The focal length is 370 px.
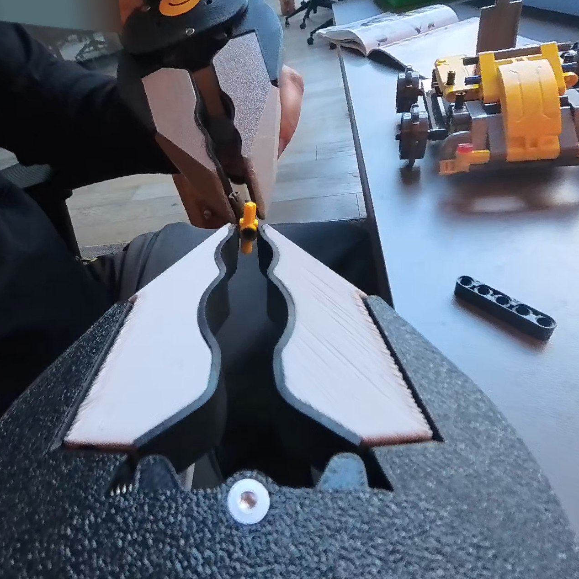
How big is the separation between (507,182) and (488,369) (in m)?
0.138

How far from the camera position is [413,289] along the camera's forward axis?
18.7cm

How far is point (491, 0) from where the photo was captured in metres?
0.541

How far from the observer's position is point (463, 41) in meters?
0.413

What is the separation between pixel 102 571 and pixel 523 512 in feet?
0.194

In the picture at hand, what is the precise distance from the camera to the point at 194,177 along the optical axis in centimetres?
16.2

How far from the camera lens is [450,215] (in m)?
0.223

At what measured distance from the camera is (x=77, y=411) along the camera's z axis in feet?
0.216

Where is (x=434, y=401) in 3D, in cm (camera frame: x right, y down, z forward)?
(2.7, 2.1, 7.5)

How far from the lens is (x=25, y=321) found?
21.8 centimetres

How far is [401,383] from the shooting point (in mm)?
78

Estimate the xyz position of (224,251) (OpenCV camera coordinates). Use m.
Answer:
(-0.021, -0.013, 0.116)

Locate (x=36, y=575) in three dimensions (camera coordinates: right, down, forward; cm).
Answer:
(-3.1, 3.4, 4.4)

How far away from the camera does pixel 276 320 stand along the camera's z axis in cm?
11.0
